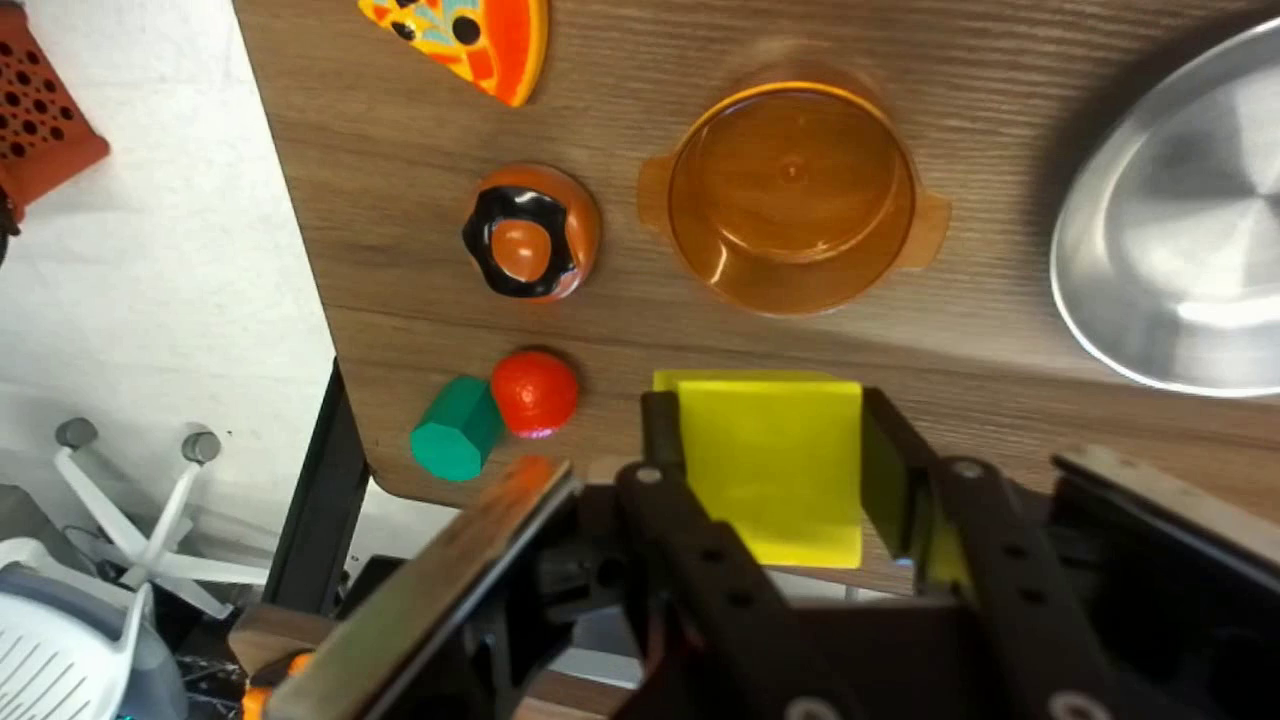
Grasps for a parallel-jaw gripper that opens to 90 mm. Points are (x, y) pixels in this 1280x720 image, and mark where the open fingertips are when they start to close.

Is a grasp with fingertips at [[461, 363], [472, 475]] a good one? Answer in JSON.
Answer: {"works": false, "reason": "blocked"}

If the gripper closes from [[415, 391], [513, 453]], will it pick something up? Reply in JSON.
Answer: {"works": true}

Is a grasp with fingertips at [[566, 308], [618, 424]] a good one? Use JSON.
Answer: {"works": false, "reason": "slips"}

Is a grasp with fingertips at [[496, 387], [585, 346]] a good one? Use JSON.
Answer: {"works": true}

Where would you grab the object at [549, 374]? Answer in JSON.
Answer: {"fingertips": [[486, 341], [599, 404]]}

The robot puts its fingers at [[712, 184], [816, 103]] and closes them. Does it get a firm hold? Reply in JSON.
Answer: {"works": false, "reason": "too_narrow"}

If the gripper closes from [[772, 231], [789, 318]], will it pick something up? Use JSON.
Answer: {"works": true}

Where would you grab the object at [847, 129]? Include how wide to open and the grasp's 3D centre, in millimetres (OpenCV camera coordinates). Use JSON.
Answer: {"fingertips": [[684, 285], [772, 218]], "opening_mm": 48, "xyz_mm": [36, -43, 297]}

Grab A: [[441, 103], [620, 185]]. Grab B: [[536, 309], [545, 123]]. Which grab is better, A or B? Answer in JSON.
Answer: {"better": "B", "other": "slips"}

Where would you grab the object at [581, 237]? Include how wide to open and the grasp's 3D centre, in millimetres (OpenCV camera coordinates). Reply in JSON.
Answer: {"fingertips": [[463, 162], [611, 283]], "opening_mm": 80, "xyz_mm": [-42, -58, 313]}

